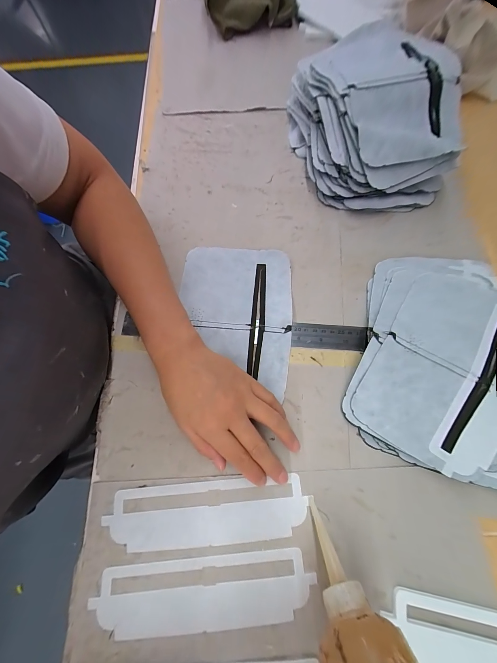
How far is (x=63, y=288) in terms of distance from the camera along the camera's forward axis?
19.0 centimetres

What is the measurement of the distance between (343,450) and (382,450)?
39mm

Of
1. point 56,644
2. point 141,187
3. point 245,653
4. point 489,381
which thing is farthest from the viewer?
point 56,644

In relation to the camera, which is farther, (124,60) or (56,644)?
(124,60)

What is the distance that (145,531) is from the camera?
9.25 inches

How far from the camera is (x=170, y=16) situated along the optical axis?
0.499 m

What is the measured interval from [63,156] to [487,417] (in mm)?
452

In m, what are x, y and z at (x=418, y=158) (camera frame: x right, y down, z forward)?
(0.193, -0.198, 0.289)

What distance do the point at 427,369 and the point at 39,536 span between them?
4.201 ft

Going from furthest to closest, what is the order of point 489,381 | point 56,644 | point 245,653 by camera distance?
point 56,644 → point 489,381 → point 245,653

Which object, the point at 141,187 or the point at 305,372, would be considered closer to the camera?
the point at 305,372

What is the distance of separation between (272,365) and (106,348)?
0.179m

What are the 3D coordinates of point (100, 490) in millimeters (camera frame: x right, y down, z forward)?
(-144, 154, 246)

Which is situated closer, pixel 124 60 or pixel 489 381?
pixel 489 381

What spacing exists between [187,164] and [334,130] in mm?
199

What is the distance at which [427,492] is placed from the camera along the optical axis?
247 mm

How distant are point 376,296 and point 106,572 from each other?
0.382 m

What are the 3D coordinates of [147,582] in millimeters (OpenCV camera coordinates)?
(-89, 221, 223)

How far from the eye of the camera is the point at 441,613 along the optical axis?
0.214 meters

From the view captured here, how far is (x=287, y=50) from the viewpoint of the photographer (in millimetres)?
476

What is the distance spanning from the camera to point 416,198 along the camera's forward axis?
328mm

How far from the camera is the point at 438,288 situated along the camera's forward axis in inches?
11.37

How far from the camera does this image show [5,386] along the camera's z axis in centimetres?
16.2
